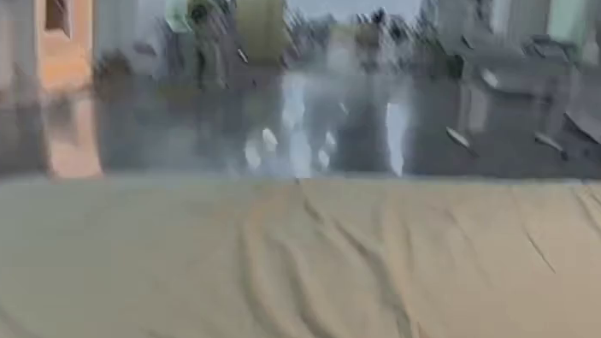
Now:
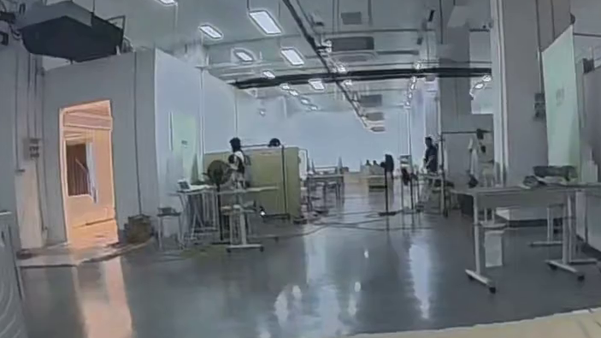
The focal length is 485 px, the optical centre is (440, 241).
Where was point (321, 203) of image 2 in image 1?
[304, 51]
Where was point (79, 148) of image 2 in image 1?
out of view
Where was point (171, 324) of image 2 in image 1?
[138, 160]
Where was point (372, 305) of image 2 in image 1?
[345, 154]
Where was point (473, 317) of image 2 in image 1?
[456, 171]
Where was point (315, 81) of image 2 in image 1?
out of view
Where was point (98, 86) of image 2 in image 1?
out of view
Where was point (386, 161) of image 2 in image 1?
[377, 16]
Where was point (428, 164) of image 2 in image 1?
[420, 23]
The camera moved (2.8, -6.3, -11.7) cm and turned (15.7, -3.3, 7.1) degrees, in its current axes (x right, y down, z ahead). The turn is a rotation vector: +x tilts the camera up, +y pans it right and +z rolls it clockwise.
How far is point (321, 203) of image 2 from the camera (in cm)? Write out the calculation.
In image 1: (304, 51)
Lens distortion: too large to triangulate
Estimated depth ≈ 692.6 cm
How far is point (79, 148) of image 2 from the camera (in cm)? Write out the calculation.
In image 1: out of view, so can't triangulate
Estimated depth ≈ 620.1 cm
